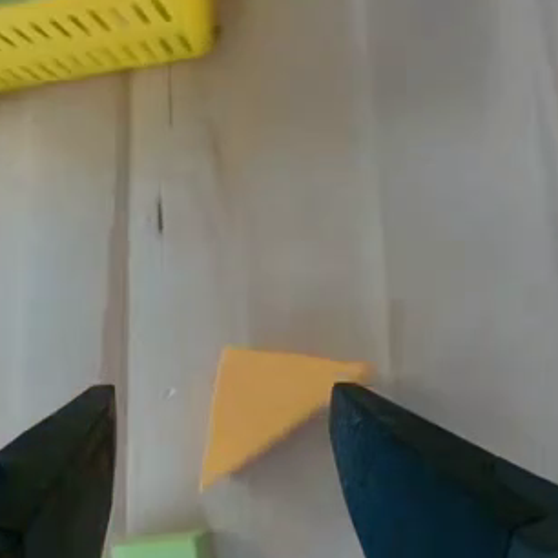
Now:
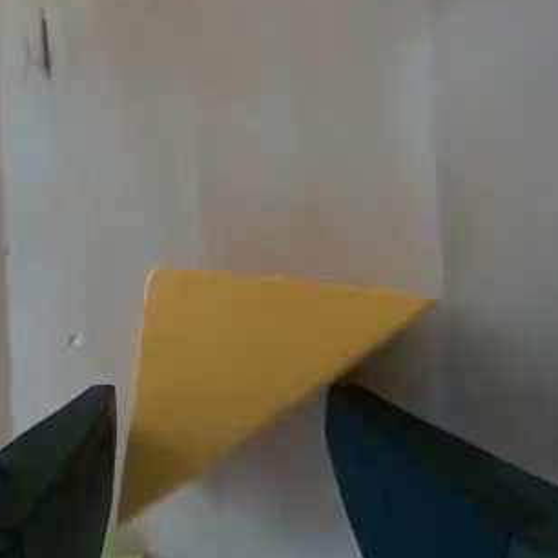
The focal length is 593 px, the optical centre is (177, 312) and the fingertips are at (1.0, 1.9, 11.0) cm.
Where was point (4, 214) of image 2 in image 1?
[129, 318]
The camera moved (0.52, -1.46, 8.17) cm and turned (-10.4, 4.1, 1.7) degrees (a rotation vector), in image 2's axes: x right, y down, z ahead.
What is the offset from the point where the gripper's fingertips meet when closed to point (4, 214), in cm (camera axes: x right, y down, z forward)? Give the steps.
Same point in image 1: (129, 318)
Lens distortion: small
Corrected for the turn = (129, 318) rotated by (10.4, -4.1, -1.7) degrees = (83, 211)
Parallax in x = 83 - 4 = 79 px
Pixels from centre = 83 - 177 = -94 px
Depth = (focal length * move right - pixels from centre * move ahead) / parallax = (593 * 0.52 - (-94) * 8.17) / 79 = (308.36 - (-767.98)) / 79 = 1076.34 / 79 = 13.6 cm
Right of the camera = (x - centre x) * depth / focal length = (4 - 177) * 13.6 / 593 = -4.0 cm
Down from the camera = (y - centre y) * depth / focal length = (214 - 312) * 13.6 / 593 = -2.2 cm
Offset = (right, down, depth) - fingertips = (-4.0, -2.2, 13.6) - (1.0, 1.9, 11.0) = (-5.0, -4.1, 2.6) cm
If I closed now, would that point be between the fingertips? no
